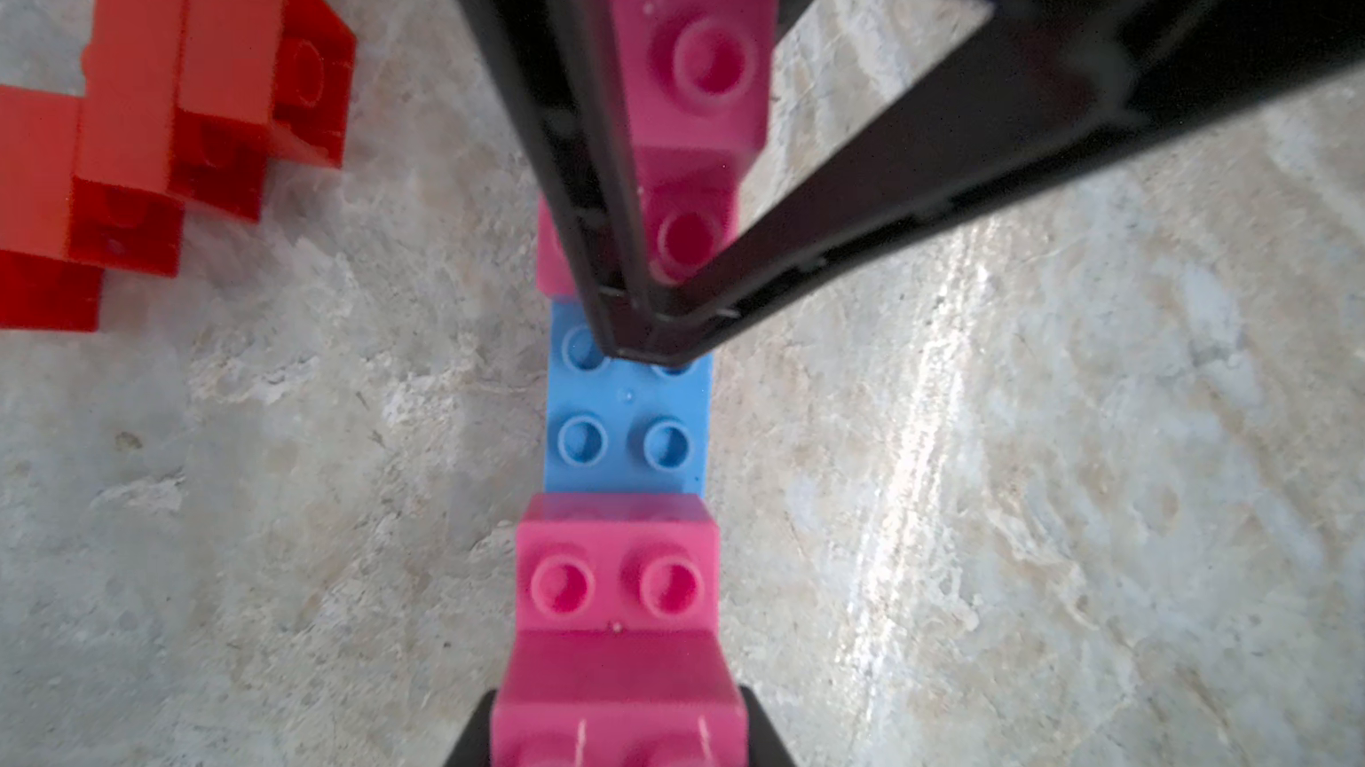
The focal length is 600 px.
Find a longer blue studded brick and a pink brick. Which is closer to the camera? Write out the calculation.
Longer blue studded brick: pixel (627, 413), depth ≈ 10.9 cm
Pink brick: pixel (621, 720), depth ≈ 7.3 cm
Depths: 7.3 < 10.9
Answer: pink brick
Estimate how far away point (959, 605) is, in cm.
15.3
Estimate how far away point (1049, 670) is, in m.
0.15
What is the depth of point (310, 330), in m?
0.15
